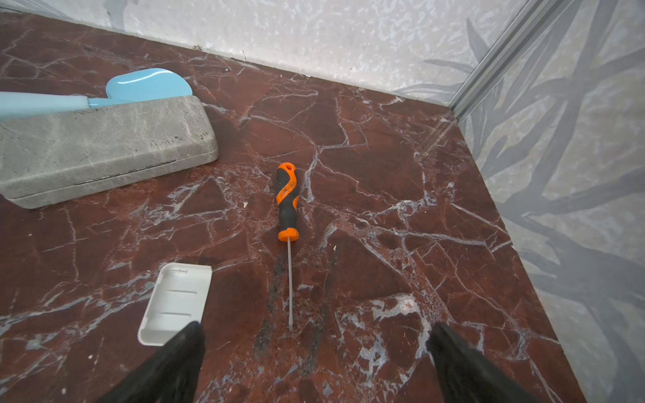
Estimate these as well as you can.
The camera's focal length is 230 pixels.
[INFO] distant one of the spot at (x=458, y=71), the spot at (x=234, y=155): The spot at (x=458, y=71).
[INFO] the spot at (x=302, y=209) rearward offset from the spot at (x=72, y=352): 95 millimetres.
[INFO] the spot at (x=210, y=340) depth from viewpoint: 176 millimetres.
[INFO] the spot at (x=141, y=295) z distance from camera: 180 millimetres.
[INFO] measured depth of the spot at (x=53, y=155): 182 millimetres.
